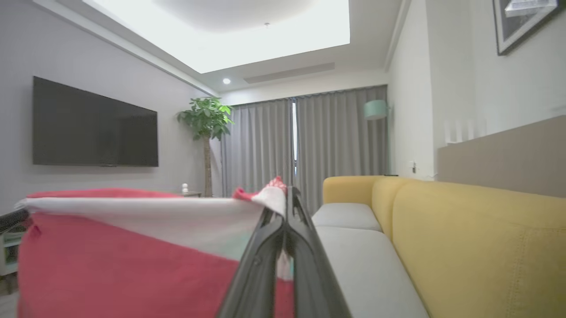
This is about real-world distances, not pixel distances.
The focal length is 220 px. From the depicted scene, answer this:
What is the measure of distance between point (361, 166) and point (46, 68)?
148.55 inches

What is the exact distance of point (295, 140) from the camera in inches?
148.19

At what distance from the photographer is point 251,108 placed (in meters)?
3.998

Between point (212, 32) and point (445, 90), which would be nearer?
point (445, 90)

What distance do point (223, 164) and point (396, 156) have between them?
9.620ft

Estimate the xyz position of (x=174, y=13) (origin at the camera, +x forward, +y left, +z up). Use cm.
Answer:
(218.2, 112.1, 168.7)

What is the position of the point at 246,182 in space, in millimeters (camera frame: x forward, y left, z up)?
(4019, 688, -111)

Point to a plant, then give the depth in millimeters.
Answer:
(205, 119), 3233 millimeters

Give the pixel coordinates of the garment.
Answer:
(110, 265)

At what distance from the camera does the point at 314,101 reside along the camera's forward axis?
3.662 meters

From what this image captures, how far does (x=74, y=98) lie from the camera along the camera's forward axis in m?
1.905

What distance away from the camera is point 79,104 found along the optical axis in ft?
6.367

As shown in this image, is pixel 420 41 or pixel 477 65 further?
pixel 420 41

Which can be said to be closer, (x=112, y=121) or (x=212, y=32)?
(x=112, y=121)

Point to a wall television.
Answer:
[95, 126]

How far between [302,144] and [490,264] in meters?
3.409

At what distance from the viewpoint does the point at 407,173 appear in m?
2.242

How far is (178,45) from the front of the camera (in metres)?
2.724

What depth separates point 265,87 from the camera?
12.548 feet

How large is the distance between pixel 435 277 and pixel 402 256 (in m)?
0.460
